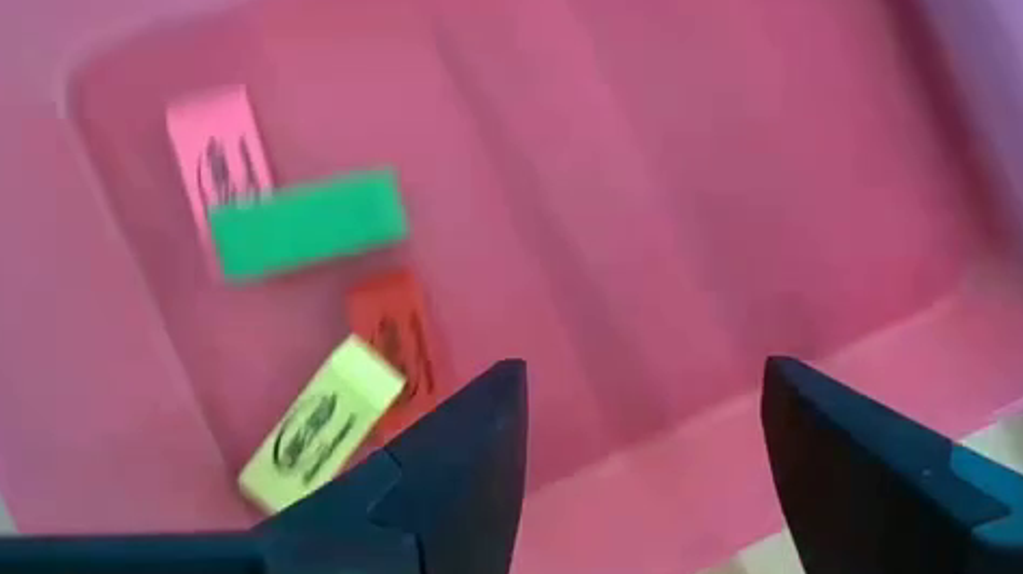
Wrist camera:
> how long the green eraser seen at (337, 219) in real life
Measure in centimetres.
About 4.8 cm.
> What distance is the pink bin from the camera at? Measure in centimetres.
About 22.0 cm.
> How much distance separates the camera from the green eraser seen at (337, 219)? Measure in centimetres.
About 19.2 cm.
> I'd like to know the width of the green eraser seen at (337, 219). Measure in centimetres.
About 2.0 cm.
